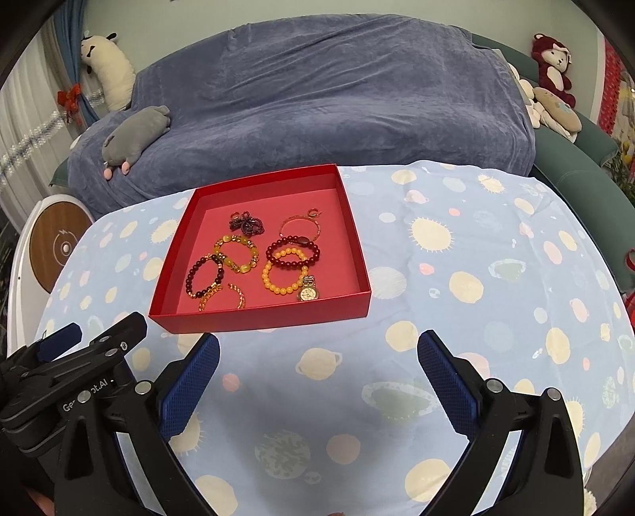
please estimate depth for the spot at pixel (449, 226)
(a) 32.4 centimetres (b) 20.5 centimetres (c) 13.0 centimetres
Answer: (a)
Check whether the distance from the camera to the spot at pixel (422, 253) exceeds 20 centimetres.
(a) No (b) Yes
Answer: (b)
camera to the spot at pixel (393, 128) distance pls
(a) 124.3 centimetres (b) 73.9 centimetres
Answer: (b)
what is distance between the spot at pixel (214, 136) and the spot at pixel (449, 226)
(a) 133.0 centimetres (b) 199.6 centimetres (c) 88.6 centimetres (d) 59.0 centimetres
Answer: (c)
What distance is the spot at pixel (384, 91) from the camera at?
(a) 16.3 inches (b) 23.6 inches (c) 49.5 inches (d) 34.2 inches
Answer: (d)
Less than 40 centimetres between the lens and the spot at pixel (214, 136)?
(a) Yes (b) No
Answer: (b)
